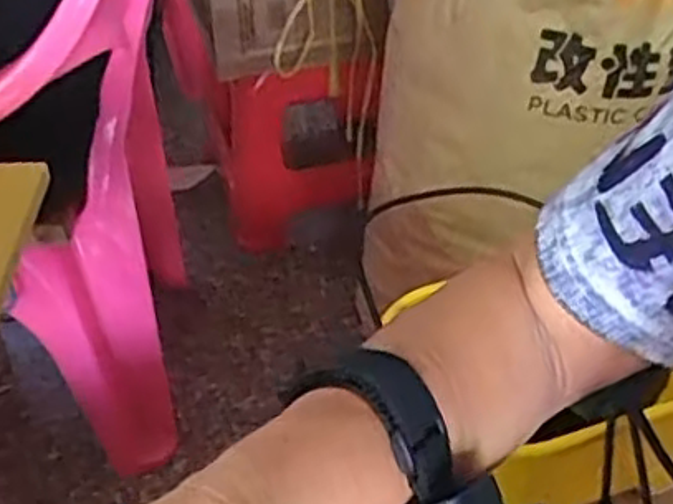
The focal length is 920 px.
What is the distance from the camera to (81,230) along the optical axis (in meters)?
0.87

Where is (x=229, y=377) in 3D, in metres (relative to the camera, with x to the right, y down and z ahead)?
(-0.133, 0.156, 1.129)

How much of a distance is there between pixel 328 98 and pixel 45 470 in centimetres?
58.6

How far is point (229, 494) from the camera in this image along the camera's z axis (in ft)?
0.73

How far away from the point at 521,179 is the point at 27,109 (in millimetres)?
460

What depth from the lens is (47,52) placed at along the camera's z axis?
0.66 m

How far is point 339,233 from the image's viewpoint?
1.33m

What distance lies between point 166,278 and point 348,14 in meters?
0.41

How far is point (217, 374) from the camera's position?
1132mm

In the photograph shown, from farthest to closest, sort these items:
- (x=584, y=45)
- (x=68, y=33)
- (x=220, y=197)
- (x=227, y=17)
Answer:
1. (x=220, y=197)
2. (x=227, y=17)
3. (x=584, y=45)
4. (x=68, y=33)

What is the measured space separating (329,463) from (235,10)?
907 millimetres

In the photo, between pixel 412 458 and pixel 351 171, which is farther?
pixel 351 171

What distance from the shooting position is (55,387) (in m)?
1.11

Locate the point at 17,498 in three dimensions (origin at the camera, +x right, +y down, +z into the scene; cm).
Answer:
(-34.5, 26.6, 97.8)

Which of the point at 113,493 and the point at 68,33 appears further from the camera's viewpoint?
the point at 113,493

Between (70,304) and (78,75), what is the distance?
247 mm

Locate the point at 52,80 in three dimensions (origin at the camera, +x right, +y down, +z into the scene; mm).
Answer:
(-213, -128, 695)

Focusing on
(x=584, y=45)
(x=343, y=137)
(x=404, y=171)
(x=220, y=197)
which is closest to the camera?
(x=584, y=45)

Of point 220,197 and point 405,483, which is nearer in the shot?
point 405,483

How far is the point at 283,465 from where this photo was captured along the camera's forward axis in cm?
24.4

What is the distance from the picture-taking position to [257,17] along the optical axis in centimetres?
110.5

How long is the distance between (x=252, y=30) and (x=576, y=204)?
83.9 centimetres

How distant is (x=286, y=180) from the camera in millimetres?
1269
